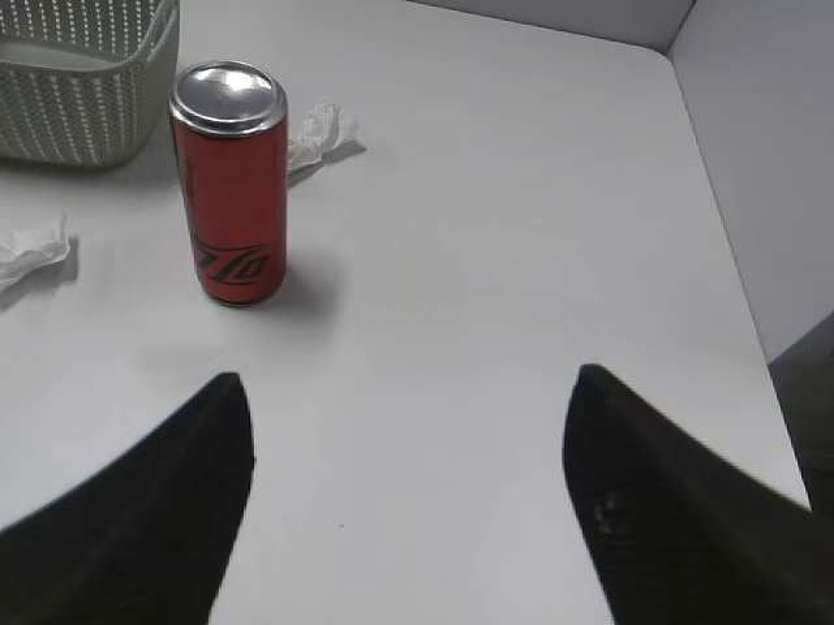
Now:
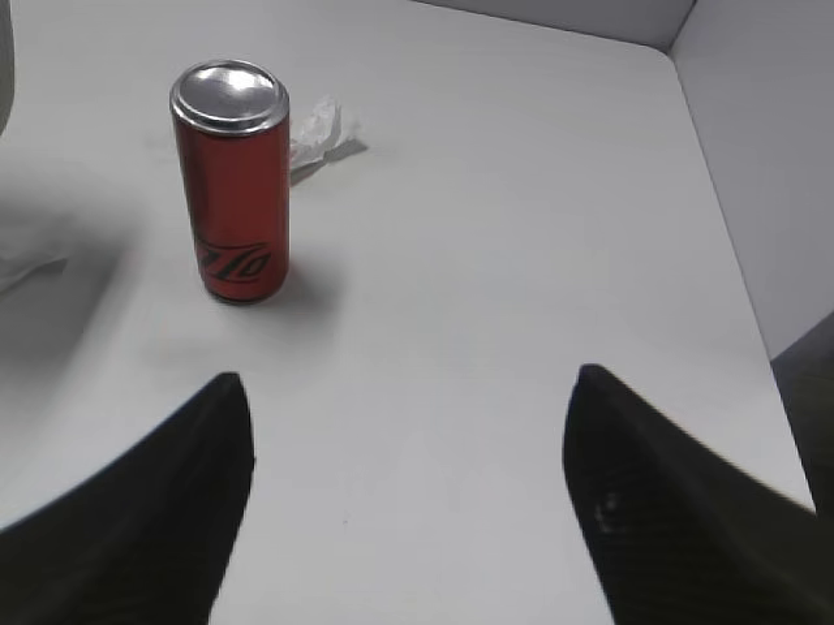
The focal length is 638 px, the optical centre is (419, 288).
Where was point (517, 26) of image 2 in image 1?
[516, 28]
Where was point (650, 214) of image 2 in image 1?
[649, 216]
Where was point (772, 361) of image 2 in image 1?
[769, 364]
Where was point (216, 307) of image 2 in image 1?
[214, 310]
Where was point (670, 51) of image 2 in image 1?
[669, 52]
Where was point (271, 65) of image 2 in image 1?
[270, 67]
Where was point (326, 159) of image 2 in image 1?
[324, 160]
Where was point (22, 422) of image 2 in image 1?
[18, 424]
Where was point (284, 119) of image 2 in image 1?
[282, 120]
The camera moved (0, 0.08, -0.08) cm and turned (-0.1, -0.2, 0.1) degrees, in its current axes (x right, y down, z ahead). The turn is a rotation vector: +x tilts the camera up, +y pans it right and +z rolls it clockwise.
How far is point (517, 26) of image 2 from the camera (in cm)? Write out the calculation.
In image 1: (516, 28)
Lens distortion: small
With the camera's turn undone = (516, 28) rotated by (0.1, 0.2, -0.1) degrees = (518, 26)
Parallax in x = 518 - 517 = 1 px, too small to triangulate
Depth ≈ 65.7 cm
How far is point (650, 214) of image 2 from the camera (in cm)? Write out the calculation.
In image 1: (649, 216)
Lens distortion: small
With the camera's turn undone = (649, 216) rotated by (0.1, 0.2, -0.1) degrees = (651, 214)
Parallax in x = 651 - 650 = 1 px, too small to triangulate
Depth ≈ 51.0 cm
